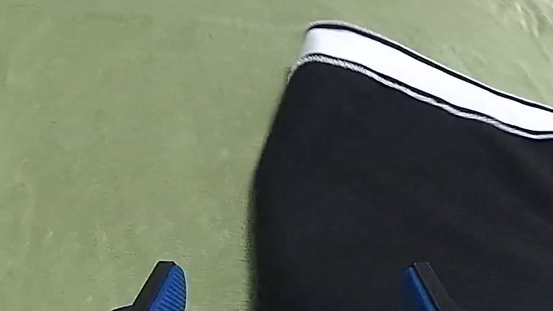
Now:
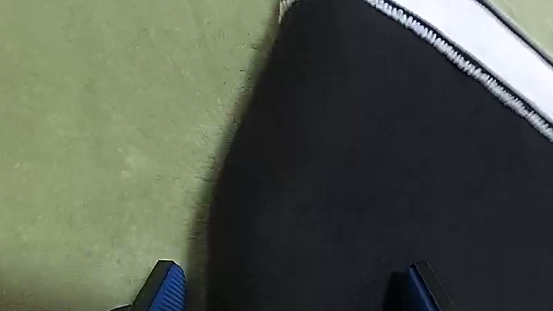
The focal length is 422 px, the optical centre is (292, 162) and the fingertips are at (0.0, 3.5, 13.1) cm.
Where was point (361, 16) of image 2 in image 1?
[346, 75]
